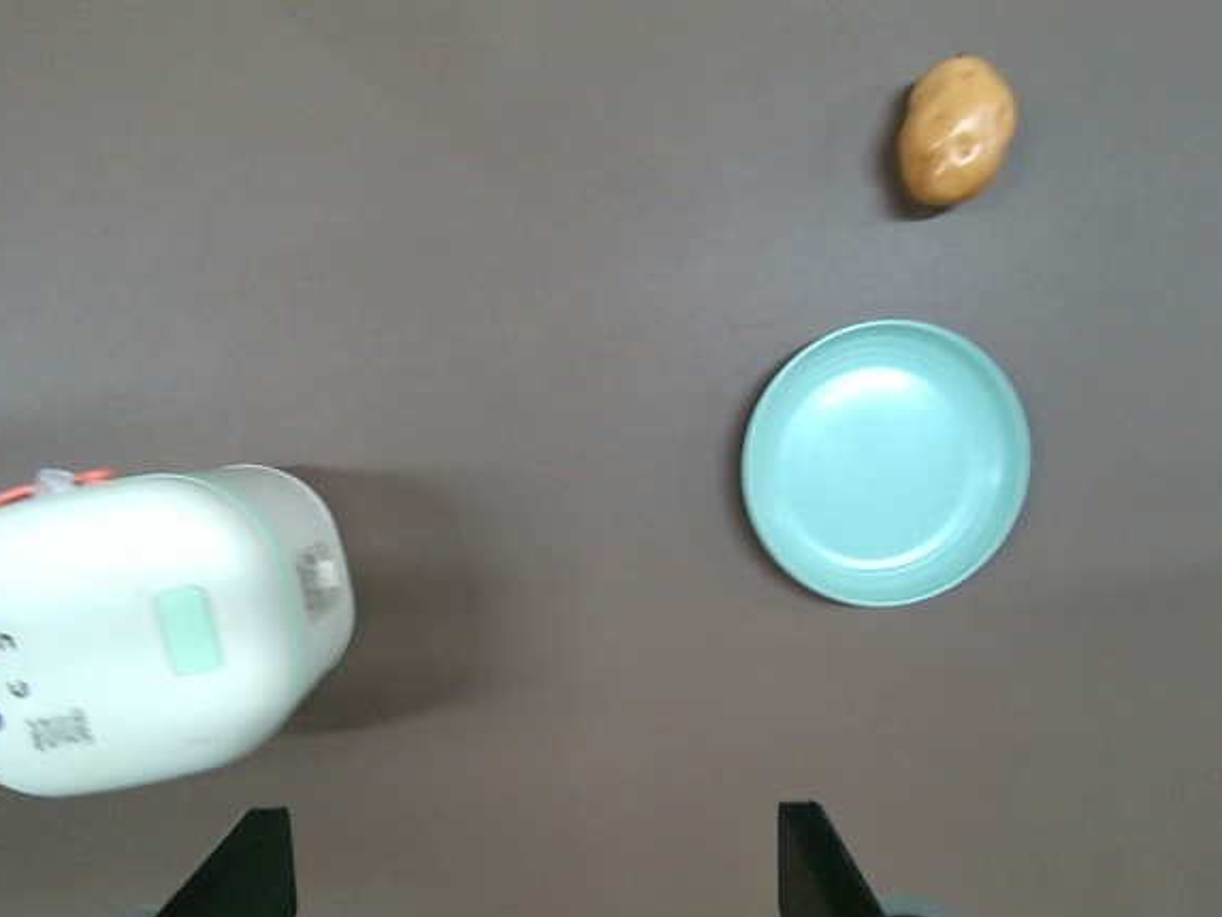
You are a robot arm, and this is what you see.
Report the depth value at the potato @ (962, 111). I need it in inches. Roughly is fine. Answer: Looking through the camera, the potato @ (962, 111) is about 20 inches away.
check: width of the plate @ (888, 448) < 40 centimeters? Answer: Yes
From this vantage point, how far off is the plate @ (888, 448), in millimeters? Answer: From the lens, the plate @ (888, 448) is about 583 millimeters away.
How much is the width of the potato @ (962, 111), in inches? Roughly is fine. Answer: The real-world width of the potato @ (962, 111) is close to 3 inches.
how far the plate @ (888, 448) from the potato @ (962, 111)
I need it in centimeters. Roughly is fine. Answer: The plate @ (888, 448) and the potato @ (962, 111) sit about 22 centimeters from each other.
